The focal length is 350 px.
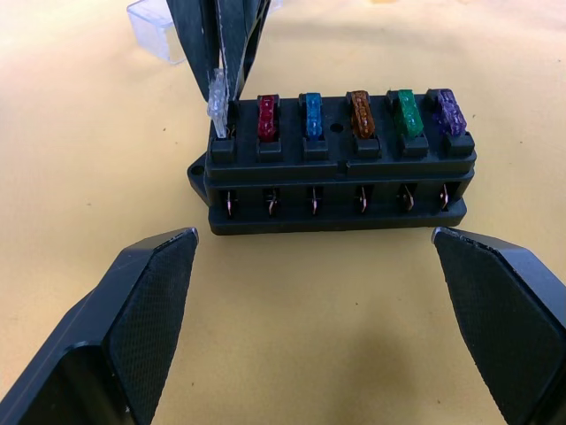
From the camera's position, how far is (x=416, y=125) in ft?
0.38

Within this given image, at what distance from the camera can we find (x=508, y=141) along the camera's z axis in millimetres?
152

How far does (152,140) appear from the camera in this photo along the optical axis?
165 millimetres

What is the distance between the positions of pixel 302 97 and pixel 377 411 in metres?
0.10

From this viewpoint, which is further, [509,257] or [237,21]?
[237,21]

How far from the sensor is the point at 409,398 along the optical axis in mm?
96

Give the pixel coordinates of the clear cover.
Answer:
(159, 27)

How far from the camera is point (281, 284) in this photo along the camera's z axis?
0.12m

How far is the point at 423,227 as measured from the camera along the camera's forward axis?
0.13 meters

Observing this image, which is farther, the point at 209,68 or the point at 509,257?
the point at 209,68

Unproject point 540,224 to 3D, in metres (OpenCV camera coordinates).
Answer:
(0.096, 0.006, 0.127)

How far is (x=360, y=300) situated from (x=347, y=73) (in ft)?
0.41

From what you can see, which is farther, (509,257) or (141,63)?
(141,63)

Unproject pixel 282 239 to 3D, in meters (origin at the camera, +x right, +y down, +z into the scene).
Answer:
(0.000, 0.012, 0.132)

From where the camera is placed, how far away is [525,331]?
64mm

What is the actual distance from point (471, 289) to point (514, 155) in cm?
9.5

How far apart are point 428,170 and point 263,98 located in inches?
2.43

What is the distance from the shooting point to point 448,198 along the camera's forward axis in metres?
0.12
